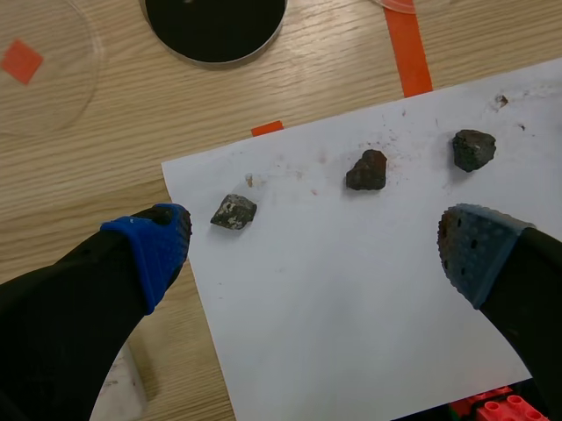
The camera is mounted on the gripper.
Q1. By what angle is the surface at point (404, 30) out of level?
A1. 1°.

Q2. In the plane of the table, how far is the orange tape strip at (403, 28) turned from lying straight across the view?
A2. 75°.

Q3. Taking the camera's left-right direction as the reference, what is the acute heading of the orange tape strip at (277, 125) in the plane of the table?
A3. 19°.

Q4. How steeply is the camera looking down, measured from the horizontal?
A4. 86°.

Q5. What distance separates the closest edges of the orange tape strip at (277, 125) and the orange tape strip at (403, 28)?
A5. 3 inches.

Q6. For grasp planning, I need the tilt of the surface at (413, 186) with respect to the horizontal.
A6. 0°.

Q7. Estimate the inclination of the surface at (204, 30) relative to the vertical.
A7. 88°.

